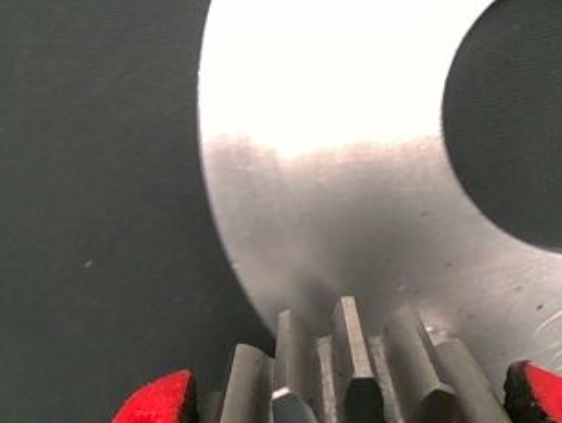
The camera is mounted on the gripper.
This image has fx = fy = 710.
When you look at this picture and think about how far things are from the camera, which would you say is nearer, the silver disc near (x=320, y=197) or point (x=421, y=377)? point (x=421, y=377)
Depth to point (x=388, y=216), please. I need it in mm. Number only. 126
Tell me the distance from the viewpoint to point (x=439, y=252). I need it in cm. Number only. 12.7
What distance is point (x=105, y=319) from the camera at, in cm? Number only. 13.7
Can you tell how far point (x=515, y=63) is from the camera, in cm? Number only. 12.8
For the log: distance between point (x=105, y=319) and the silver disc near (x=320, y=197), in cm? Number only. 4.8
